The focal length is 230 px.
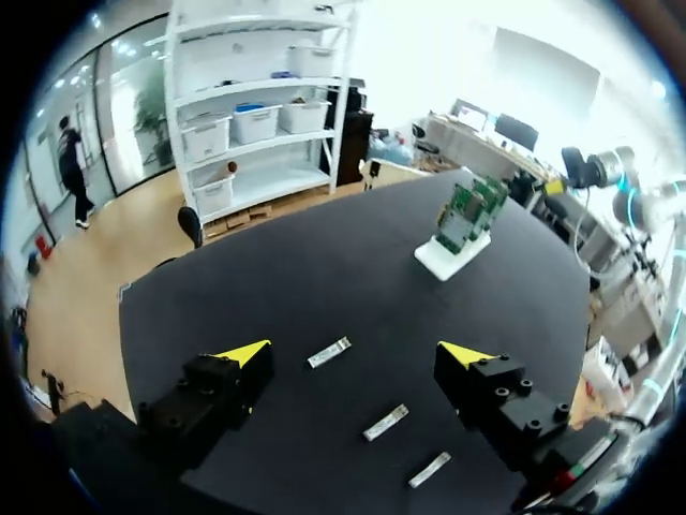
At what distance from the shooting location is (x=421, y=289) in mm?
356

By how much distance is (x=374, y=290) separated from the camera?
342mm

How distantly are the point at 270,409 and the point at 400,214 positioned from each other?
450 millimetres

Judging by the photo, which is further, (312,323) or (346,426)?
(312,323)

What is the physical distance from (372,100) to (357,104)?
2.237ft

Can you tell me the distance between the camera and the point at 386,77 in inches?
72.87

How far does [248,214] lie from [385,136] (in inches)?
73.16

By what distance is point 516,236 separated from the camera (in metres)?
0.529

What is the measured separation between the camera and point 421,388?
24.3cm

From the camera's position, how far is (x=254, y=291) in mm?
309

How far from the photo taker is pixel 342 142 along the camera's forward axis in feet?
5.533

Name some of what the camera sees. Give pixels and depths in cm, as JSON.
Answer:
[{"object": "white stand", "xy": [446, 260], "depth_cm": 40.4}]

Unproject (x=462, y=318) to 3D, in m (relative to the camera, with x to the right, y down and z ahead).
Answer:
(0.175, 0.089, 0.325)

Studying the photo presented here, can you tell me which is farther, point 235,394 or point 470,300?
point 470,300

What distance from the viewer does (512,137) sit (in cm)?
194.8

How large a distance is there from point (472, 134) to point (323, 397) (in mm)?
2876

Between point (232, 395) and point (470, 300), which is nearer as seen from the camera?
point (232, 395)

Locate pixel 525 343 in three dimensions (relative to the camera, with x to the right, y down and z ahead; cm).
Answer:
(30.7, 14.5, 29.5)
